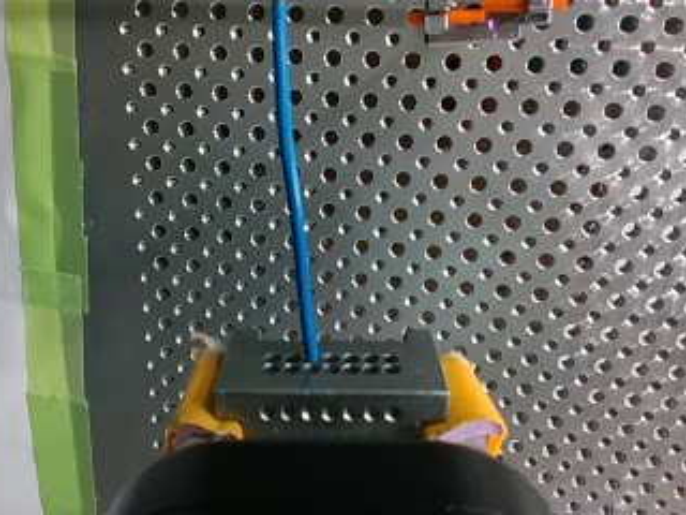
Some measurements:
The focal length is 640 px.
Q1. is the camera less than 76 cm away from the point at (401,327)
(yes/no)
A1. Yes

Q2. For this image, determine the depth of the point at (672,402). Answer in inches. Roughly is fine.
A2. Around 15 in.

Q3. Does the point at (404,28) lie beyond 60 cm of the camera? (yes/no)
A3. No

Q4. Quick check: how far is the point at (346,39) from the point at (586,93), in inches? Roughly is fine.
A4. 5 in or so.

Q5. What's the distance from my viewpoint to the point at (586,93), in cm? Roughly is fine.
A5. Somewhere near 33 cm.

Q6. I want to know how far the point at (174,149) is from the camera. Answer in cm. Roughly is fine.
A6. 36 cm.

